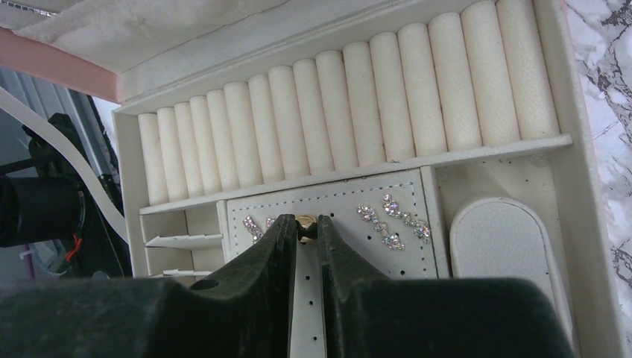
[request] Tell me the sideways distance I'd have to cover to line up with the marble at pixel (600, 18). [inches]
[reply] 6.1 to the right
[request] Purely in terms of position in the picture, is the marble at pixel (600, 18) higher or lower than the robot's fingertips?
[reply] higher
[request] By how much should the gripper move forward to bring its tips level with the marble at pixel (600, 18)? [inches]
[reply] 3.6
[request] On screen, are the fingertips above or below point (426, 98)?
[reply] below
